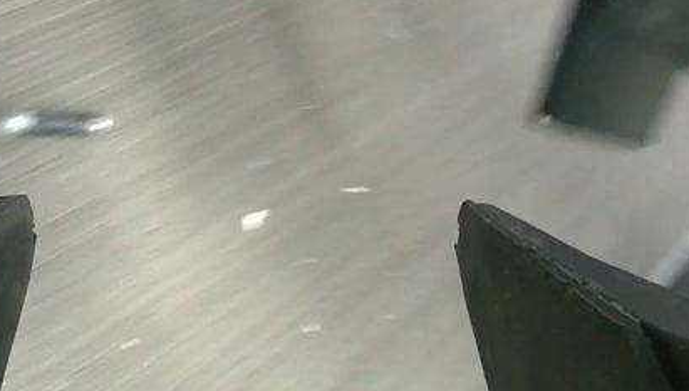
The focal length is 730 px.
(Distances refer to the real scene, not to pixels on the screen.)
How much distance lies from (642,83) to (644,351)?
0.567ft

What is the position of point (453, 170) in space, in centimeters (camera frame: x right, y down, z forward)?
(6.3, -1.6, 43.9)

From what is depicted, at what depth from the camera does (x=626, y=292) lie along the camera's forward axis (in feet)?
0.33

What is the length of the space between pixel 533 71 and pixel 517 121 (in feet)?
0.13

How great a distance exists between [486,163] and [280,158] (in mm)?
151

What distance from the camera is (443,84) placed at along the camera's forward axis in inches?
17.26

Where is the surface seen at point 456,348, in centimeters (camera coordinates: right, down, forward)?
(6.2, 8.6, 43.3)

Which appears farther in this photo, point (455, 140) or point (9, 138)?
point (455, 140)

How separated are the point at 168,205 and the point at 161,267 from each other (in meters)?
0.03

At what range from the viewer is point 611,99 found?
0.793 feet

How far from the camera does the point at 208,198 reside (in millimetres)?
340

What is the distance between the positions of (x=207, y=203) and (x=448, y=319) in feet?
0.55

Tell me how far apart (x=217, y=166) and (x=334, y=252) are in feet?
0.27

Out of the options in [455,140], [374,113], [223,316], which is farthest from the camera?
[455,140]

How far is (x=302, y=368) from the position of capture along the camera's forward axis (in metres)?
0.37

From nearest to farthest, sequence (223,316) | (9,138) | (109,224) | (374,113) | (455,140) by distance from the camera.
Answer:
(9,138) → (109,224) → (223,316) → (374,113) → (455,140)

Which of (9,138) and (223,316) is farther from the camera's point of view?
(223,316)

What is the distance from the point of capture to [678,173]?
58.6cm

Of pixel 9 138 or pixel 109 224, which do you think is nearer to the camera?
pixel 9 138

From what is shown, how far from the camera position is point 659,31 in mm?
228

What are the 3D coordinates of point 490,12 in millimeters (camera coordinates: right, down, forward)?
(92, -117, 468)

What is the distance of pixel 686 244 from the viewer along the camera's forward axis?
58.7 cm

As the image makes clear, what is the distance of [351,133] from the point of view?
1.291 feet
